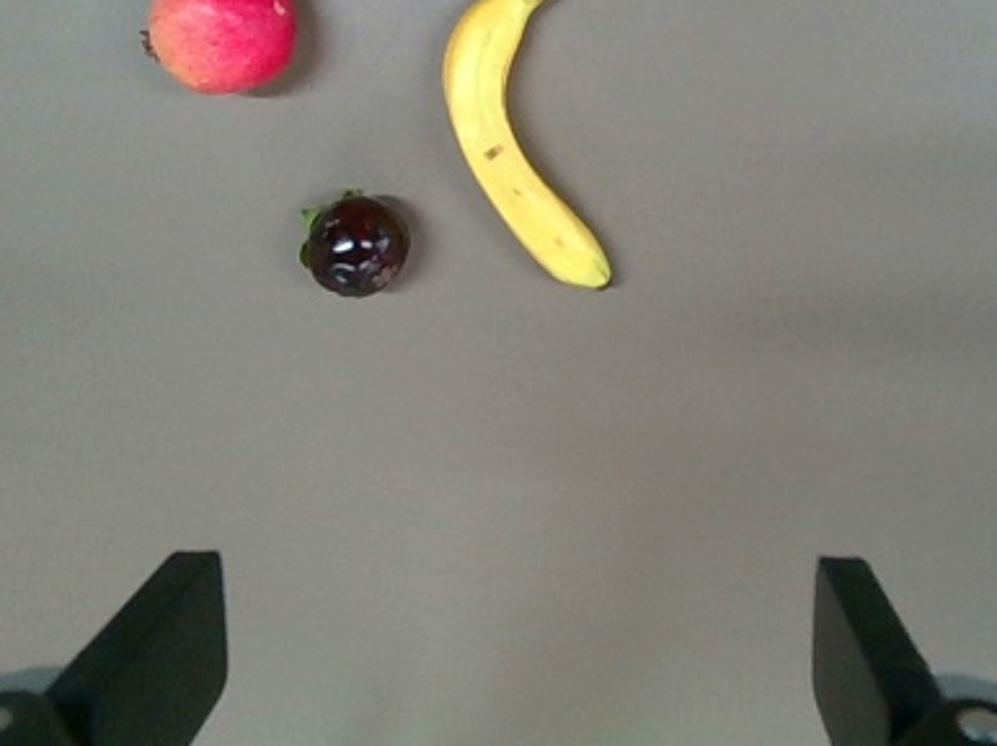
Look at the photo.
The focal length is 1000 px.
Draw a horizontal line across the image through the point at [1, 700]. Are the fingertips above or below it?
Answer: above
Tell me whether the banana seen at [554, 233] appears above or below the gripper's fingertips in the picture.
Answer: above
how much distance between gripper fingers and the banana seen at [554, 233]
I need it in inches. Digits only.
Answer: 16.8
